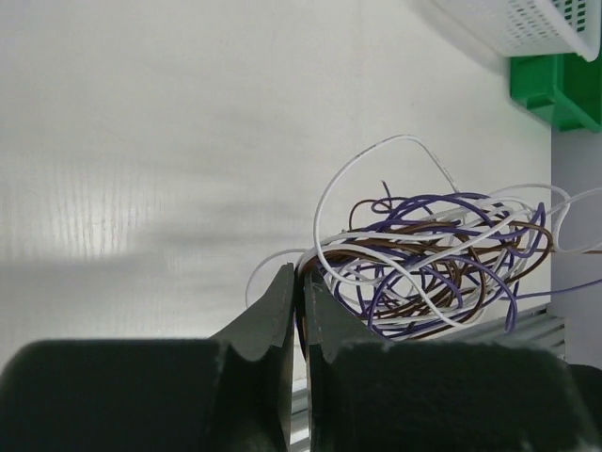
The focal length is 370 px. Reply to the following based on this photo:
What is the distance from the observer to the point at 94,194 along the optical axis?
21.1cm

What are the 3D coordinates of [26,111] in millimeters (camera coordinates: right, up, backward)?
(-138, 65, -192)

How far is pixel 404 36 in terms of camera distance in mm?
372

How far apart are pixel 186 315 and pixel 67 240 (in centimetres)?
8.5

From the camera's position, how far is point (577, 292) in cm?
67.6

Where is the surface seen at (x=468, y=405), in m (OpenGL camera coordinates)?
(0.014, -0.013, -0.028)

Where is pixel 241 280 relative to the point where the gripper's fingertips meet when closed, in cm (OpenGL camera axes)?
(-3.4, -1.5, -11.7)

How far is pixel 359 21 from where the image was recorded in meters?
0.333

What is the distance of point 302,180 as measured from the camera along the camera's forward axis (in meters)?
0.296

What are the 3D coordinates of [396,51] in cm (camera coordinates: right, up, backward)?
(10.9, 18.7, -36.4)

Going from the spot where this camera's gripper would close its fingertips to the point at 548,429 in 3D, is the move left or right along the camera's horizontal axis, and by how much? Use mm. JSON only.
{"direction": "right", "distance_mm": 21}

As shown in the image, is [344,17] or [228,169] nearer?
[228,169]

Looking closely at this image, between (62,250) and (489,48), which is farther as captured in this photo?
(489,48)

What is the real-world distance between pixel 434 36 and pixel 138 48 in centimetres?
33.3

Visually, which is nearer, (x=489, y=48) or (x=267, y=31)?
(x=267, y=31)

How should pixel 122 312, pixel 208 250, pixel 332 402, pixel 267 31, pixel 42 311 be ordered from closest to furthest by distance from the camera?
pixel 332 402 → pixel 42 311 → pixel 122 312 → pixel 208 250 → pixel 267 31

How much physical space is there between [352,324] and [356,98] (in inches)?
11.43

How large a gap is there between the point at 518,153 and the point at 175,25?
0.520 metres

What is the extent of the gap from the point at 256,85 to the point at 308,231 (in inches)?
4.69

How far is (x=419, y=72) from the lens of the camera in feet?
1.271

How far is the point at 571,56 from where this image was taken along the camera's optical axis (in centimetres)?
66.4

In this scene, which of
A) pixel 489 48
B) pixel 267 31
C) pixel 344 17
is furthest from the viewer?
pixel 489 48

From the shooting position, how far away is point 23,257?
0.631 ft

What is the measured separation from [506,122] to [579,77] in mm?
315

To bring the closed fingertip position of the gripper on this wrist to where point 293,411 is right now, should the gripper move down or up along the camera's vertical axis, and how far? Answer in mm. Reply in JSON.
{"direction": "down", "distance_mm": 127}

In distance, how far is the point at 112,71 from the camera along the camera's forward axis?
0.704ft

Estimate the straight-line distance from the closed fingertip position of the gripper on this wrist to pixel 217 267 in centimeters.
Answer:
11.6
